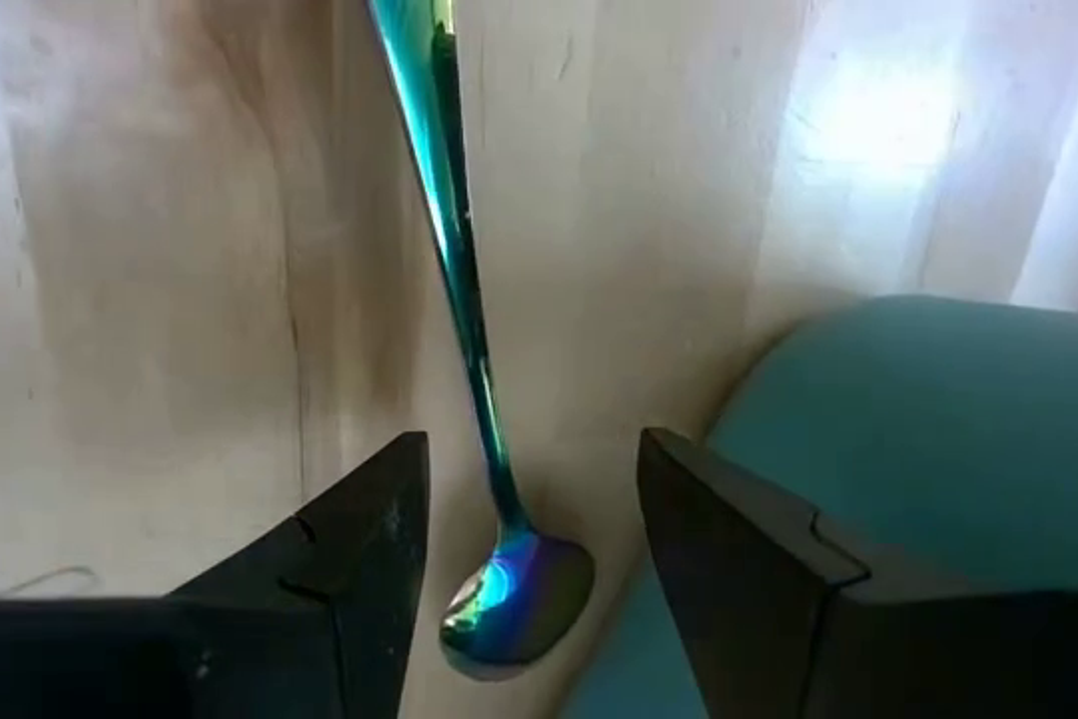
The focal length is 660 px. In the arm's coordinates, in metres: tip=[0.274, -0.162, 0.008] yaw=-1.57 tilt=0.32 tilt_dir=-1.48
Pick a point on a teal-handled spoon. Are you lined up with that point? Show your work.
Teal-handled spoon: pixel (518, 606)
Where the gripper would land: (514, 431)
Gap right in the image ≈ 0.001 m
Gap up in the image ≈ -0.040 m
Image right, in the arm's axes = (cos(yaw), sin(yaw)) = (cos(-1.57), sin(-1.57)) = (0.001, -1.000)
Image up, in the arm's axes = (-sin(yaw), cos(yaw)) = (1.000, 0.001)
Move = gap right × image right + gap up × image up = 0.001 × (0.001, -1.000) + (-0.040) × (1.000, 0.001) = (-0.040, -0.001) m
Target = tip + move = (0.274, -0.162) + (-0.040, -0.001) = (0.234, -0.163) m
Length of the move = √((-0.040)² + (-0.001)²) = 0.040 m
Lined up (within 0.02 m)? 0.040 ≥ 0.02, so no
